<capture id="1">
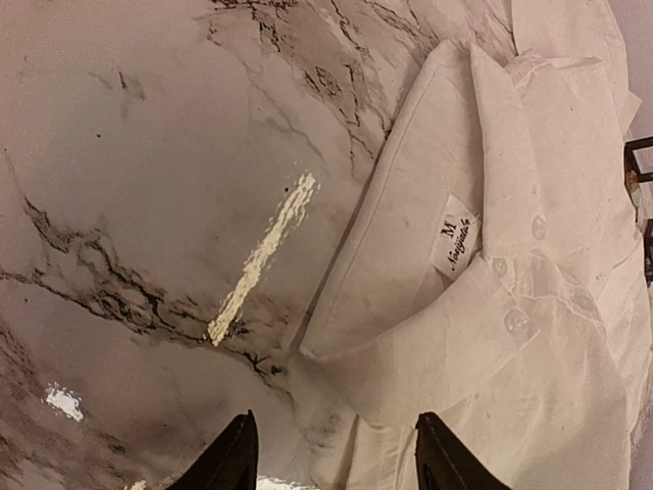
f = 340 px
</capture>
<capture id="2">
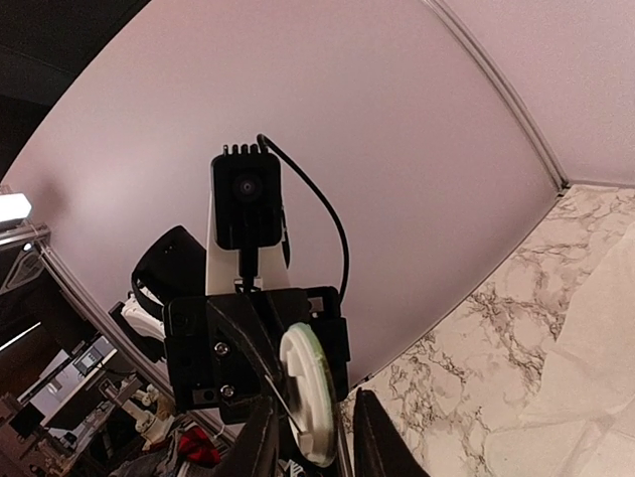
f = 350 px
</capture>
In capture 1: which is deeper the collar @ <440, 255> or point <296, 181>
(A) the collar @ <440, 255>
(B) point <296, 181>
(A)
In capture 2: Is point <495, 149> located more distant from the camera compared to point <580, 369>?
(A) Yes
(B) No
(A)
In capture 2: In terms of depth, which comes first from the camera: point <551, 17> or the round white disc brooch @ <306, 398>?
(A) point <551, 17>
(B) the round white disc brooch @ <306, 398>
(B)
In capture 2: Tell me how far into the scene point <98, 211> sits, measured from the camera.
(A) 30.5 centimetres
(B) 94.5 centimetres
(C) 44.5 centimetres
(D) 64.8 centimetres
(D)
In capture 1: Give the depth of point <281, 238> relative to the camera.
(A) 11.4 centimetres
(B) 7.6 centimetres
(A)
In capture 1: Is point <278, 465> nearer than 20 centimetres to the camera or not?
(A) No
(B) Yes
(B)
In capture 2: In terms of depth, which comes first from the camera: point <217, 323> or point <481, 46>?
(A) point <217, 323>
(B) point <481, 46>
(A)
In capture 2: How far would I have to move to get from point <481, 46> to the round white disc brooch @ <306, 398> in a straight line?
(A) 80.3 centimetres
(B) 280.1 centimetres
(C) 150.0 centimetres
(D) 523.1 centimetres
(A)
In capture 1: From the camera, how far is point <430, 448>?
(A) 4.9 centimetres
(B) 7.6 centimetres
(B)
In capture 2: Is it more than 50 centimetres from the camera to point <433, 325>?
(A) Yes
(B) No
(A)
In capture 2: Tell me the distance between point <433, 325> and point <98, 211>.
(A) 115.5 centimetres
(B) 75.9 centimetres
(B)
